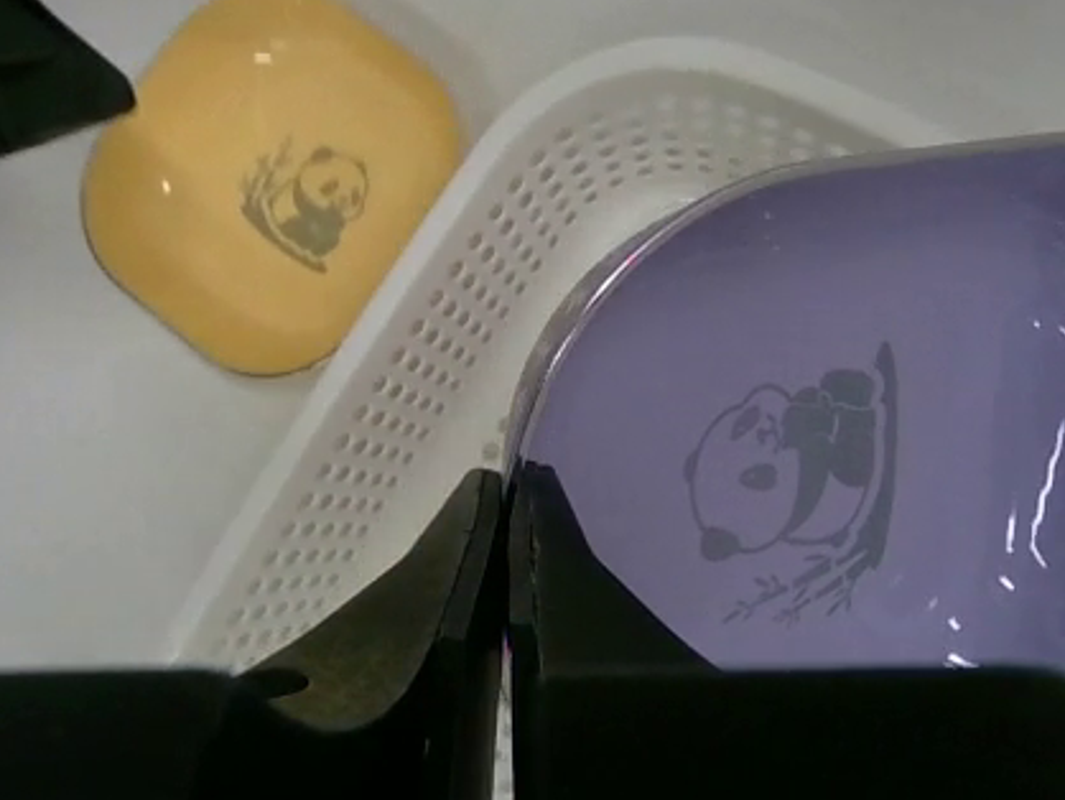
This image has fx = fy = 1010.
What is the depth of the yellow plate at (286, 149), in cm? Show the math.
True size ≈ 14.1 cm
Edge pixels: (165, 319), (369, 23)
Apparent size = sqrt((369 - 165)^2 + (319 - 23)^2) = 359 px
Depth = focal length * true size / apparent size = 1010 * 14.1 / 359 = 39.7 cm
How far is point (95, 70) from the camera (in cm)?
31.4
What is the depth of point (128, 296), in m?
0.40
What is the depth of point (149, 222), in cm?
42.1
